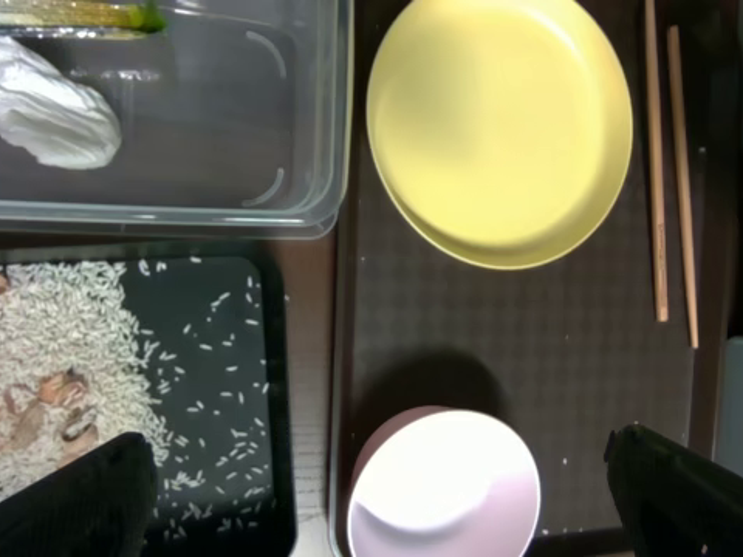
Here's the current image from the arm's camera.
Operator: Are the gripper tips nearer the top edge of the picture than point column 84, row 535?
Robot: Yes.
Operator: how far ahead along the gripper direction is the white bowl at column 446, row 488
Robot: 16.7 cm from the fingertips.
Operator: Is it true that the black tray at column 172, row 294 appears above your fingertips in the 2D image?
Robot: Yes.
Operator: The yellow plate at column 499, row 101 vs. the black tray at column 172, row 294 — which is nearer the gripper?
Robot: It's the black tray.
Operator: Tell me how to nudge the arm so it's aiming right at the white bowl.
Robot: You'd go 4.7 cm right and 19.8 cm down.
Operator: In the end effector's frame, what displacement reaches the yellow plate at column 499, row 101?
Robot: Move the gripper 8.1 cm right, 3.2 cm up and 28.0 cm forward.
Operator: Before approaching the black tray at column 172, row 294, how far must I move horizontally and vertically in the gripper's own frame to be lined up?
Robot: In the gripper's own frame, pointing the fingers straight at the black tray at column 172, row 294 calls for a shift of 11.6 cm left and 6.2 cm down.
